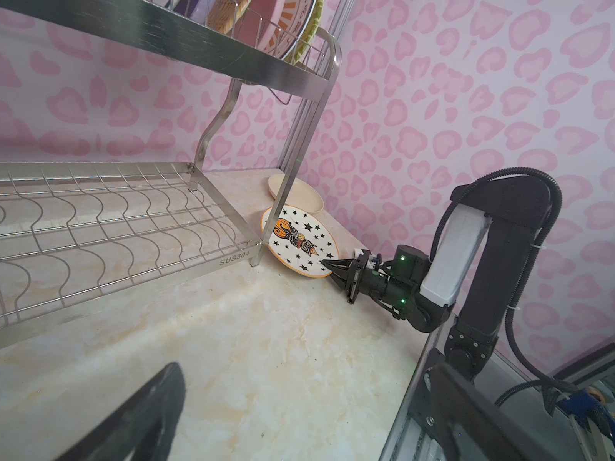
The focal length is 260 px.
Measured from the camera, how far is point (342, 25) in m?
0.796

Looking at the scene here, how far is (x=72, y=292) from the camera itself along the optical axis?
1.189 ft

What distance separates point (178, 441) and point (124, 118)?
572mm

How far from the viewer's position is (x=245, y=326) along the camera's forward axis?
44.4 centimetres

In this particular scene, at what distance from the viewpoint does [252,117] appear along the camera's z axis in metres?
0.797

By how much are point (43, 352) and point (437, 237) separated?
59.4cm

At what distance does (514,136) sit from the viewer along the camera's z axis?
633 mm

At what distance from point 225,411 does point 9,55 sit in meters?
0.589

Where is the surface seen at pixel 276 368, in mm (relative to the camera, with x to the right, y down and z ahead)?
(-50, 207, 413)

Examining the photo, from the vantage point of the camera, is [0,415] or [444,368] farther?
[0,415]

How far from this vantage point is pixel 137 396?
0.248 feet

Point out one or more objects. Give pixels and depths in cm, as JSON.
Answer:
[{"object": "star-patterned plate", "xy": [301, 243], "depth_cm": 67.2}]

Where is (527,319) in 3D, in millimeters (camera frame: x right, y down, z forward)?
(577, 217, 683)

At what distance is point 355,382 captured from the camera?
0.458m

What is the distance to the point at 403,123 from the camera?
77.0cm

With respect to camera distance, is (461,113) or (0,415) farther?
(461,113)

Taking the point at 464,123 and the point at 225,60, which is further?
the point at 464,123

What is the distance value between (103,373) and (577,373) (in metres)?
0.956
